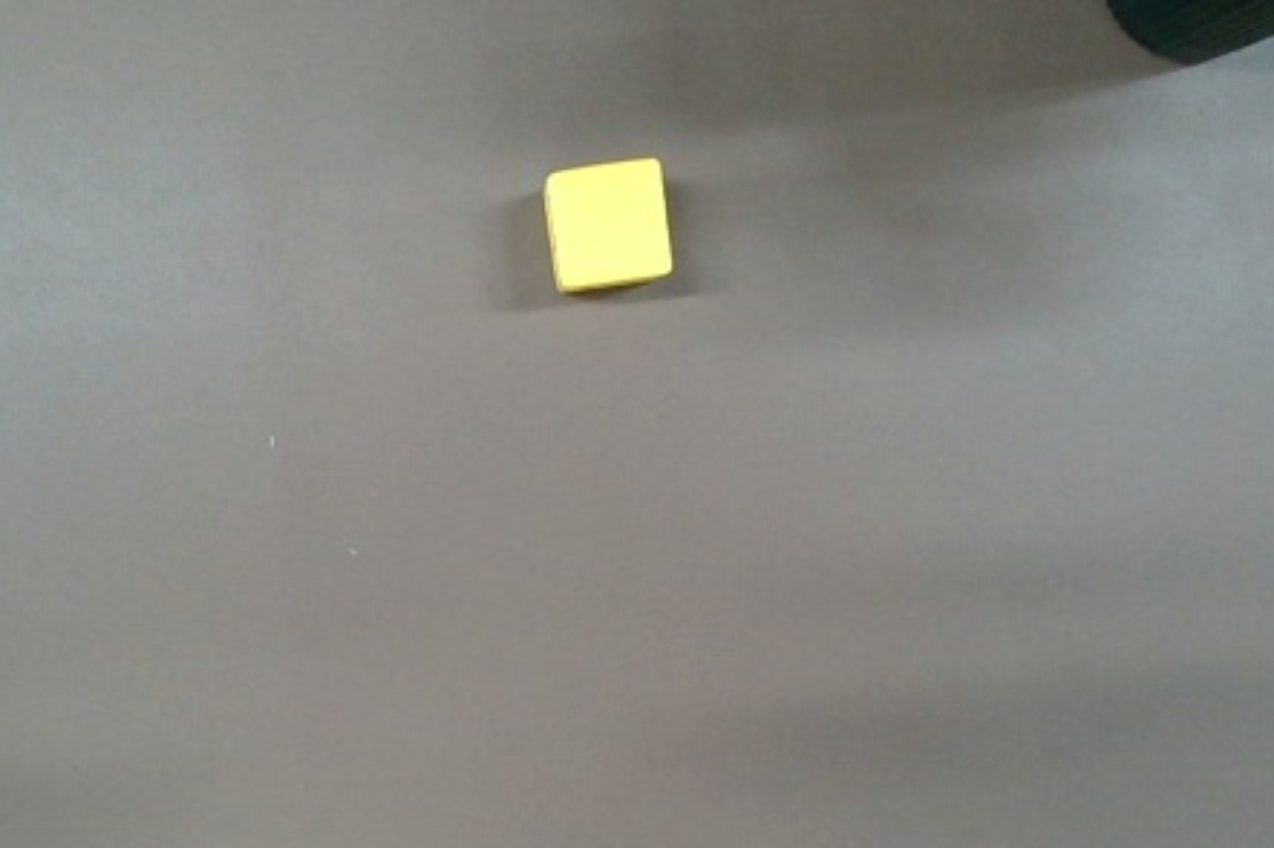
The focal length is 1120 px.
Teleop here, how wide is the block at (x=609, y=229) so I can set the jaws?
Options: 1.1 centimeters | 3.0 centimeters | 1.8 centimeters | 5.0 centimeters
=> 5.0 centimeters
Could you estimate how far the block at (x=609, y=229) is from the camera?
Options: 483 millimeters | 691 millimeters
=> 483 millimeters
